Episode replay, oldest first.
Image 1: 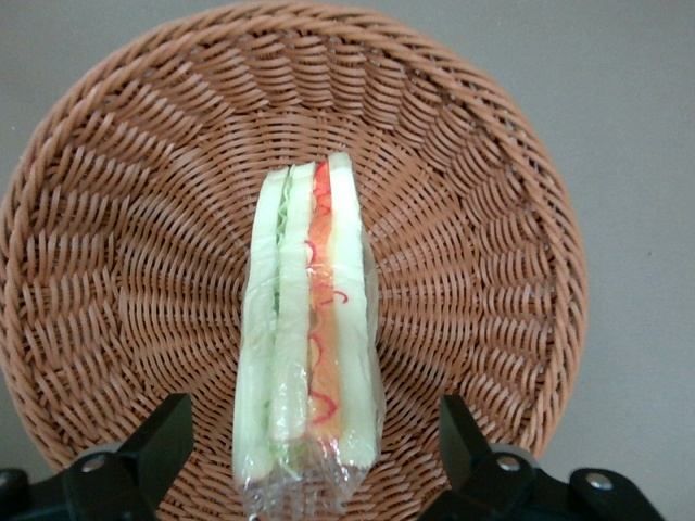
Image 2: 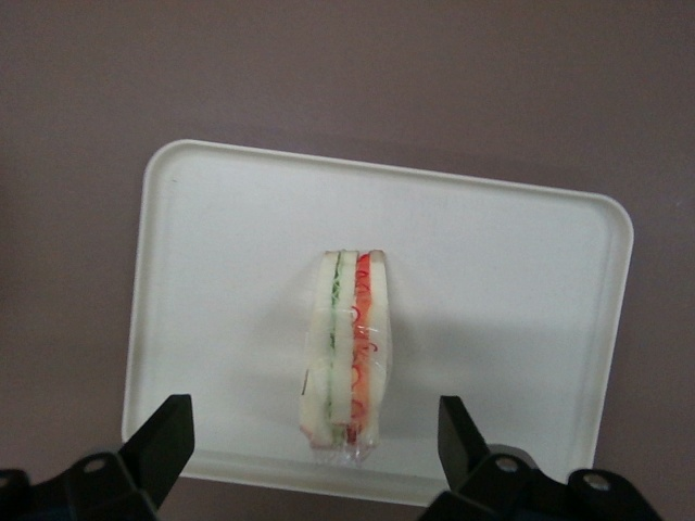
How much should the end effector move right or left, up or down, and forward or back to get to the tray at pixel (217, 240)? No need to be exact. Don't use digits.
Left: nine centimetres, up: four centimetres and forward: seventeen centimetres.
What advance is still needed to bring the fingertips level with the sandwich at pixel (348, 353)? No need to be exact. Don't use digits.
Eight centimetres.
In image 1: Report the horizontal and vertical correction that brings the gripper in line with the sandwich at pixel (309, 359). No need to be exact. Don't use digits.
Left: zero centimetres and up: two centimetres.
